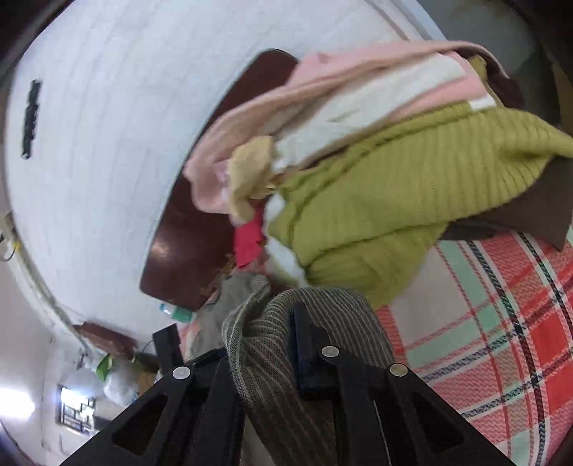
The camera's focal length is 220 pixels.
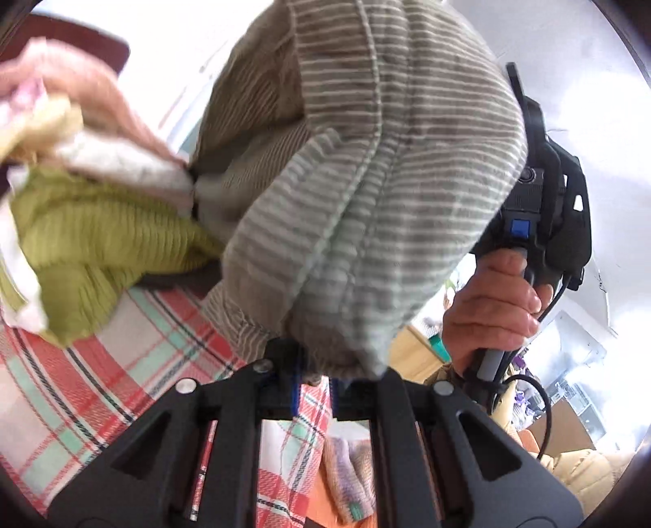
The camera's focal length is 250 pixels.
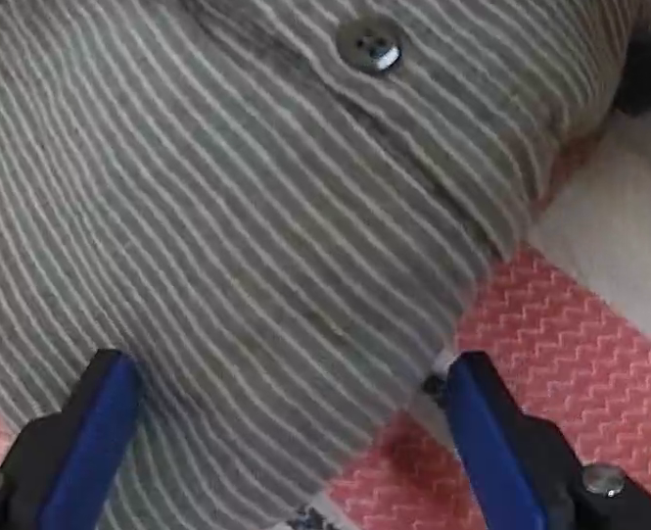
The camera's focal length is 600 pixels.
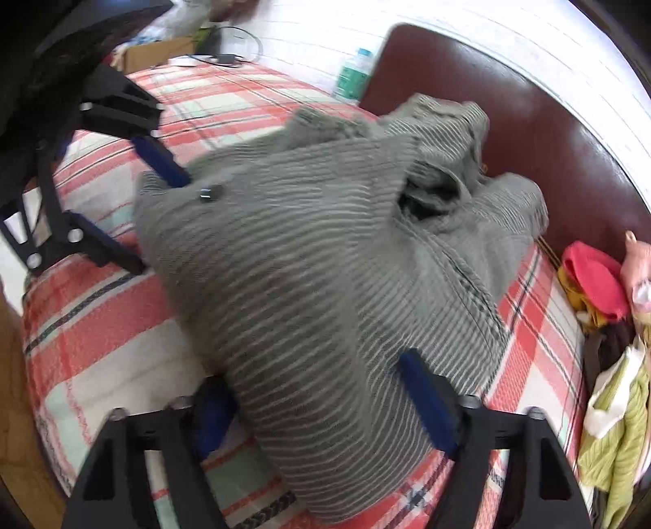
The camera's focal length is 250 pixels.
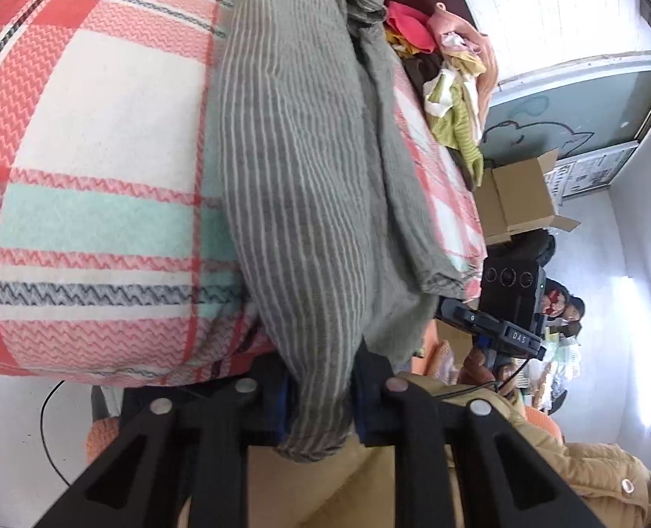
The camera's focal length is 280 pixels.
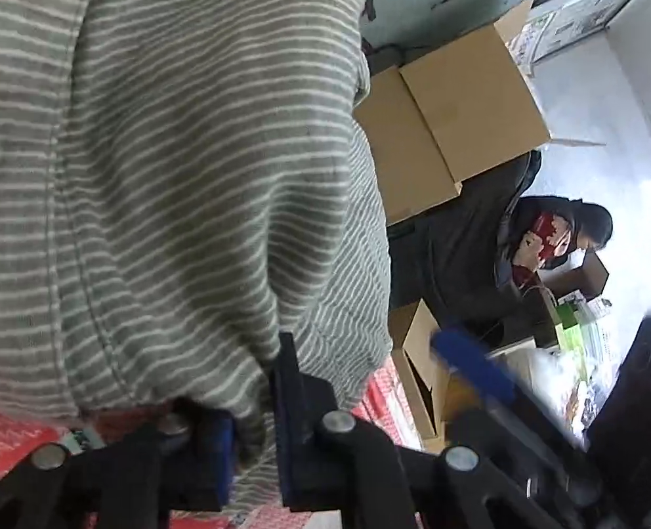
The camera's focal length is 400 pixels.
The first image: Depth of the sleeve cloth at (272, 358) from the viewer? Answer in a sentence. The range from the camera to the sleeve cloth at (272, 358) is 86 millimeters.
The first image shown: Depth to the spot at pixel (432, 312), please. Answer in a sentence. The z-distance from the camera to the spot at pixel (432, 312) is 161 millimeters.
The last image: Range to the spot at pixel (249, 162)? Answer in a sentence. The z-distance from the camera to the spot at pixel (249, 162) is 91 millimeters.
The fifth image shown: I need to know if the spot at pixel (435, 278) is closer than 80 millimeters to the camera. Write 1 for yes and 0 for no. 0
